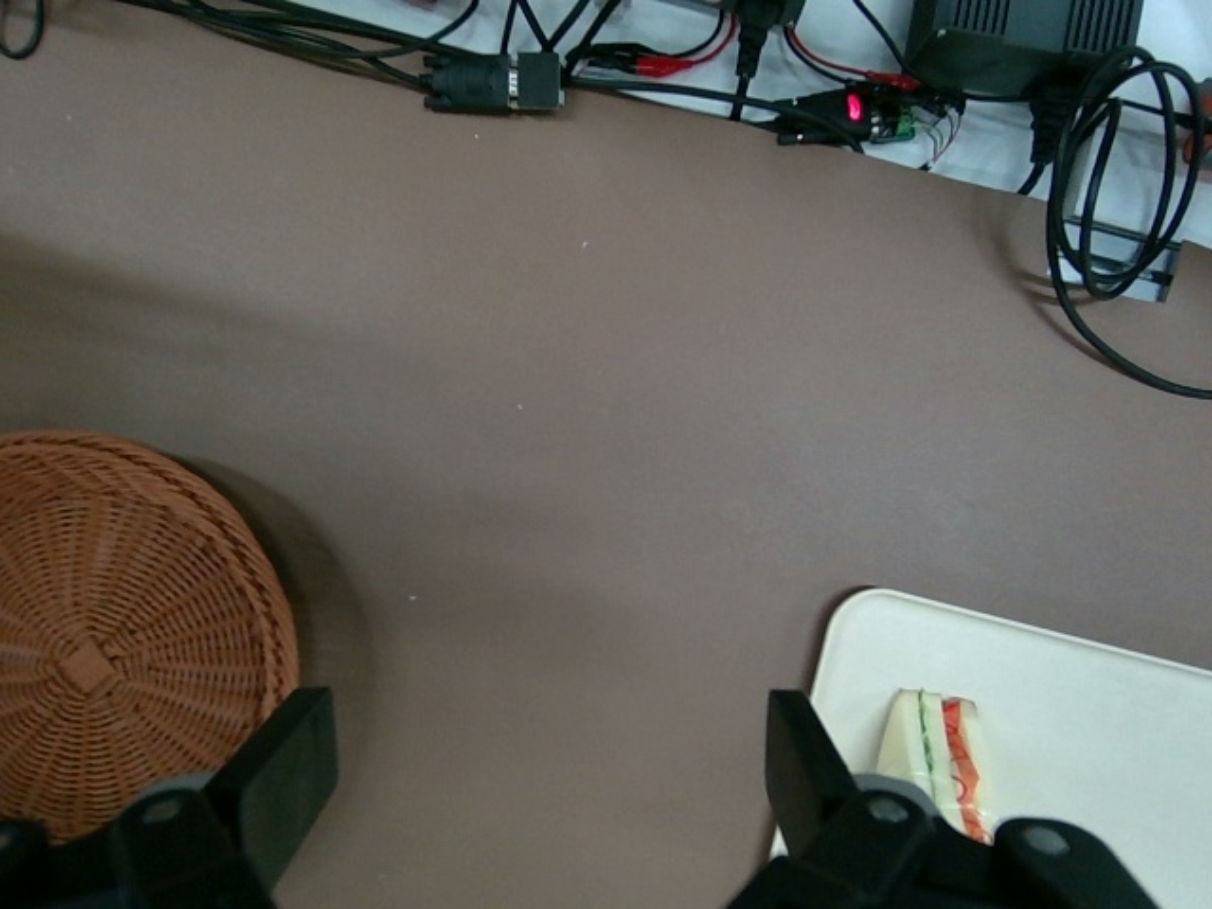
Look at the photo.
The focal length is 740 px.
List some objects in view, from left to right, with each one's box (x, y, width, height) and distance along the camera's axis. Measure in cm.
- brown wicker basket: [0, 432, 297, 409]; 45.4 cm
- white tray: [811, 589, 401, 320]; 46.6 cm

